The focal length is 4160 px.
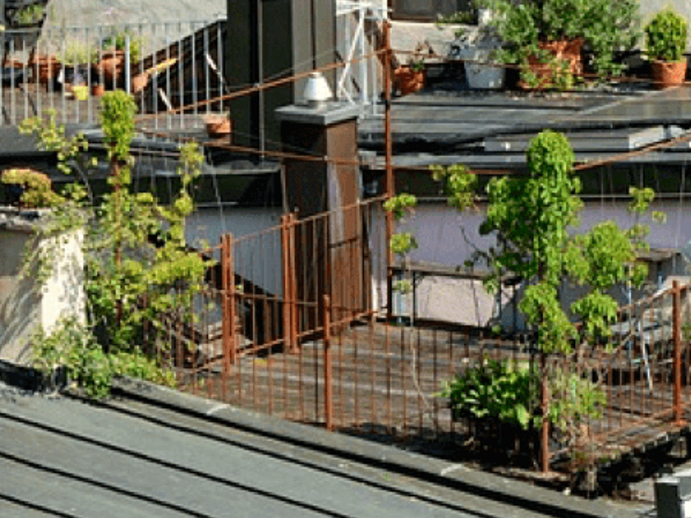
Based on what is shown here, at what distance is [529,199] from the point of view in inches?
993

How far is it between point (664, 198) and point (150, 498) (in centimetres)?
544

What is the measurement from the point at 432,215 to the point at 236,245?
5.00 ft

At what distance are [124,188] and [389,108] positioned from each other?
10.6 ft

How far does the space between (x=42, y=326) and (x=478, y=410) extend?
3287 mm

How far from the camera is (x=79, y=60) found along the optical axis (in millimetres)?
35940

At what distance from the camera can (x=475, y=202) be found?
96.6 feet

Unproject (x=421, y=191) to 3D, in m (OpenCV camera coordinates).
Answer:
(0.55, -0.48, 29.78)

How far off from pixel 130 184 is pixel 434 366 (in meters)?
3.82

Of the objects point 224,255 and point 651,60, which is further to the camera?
point 651,60

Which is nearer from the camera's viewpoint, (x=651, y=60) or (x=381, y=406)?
(x=381, y=406)

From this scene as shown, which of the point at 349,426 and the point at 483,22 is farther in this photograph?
the point at 483,22

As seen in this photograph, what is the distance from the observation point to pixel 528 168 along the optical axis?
89.0 feet

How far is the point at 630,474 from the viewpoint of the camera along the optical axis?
25.9m

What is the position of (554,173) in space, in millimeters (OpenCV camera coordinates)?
(1261, -517, 25102)

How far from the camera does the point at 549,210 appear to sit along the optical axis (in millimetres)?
25181

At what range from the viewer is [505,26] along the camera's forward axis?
110 ft

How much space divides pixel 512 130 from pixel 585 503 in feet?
22.8

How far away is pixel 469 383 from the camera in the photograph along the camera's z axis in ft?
84.8

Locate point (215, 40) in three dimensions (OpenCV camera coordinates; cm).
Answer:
(-112, -187, 3570)

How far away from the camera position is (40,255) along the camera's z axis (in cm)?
2692
